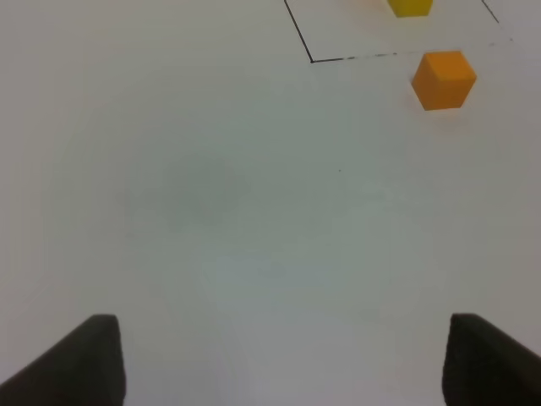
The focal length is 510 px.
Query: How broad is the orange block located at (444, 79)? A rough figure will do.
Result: About 60 millimeters.
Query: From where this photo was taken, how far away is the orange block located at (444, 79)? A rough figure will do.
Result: About 474 millimeters.
